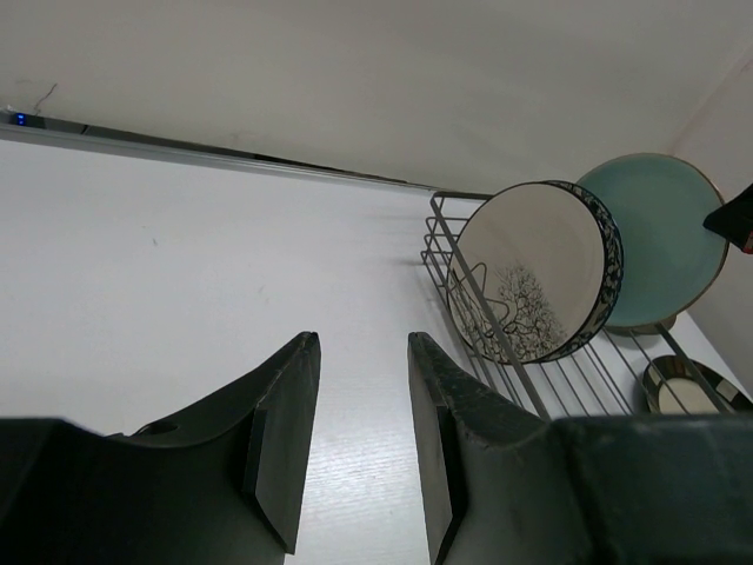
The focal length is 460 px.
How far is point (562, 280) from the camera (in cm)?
48.2
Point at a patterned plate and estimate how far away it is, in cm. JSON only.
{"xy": [539, 246], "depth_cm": 50.9}
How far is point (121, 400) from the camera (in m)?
0.395
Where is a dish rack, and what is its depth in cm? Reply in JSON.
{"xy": [597, 381], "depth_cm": 61.6}
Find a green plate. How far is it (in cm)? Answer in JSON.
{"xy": [660, 199], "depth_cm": 49.2}
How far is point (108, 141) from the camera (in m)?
0.602
